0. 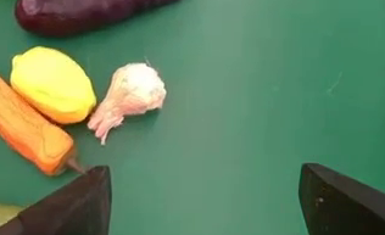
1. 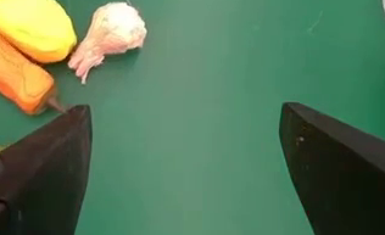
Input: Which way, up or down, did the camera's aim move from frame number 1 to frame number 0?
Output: Up.
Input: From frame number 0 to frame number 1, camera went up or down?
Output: Down.
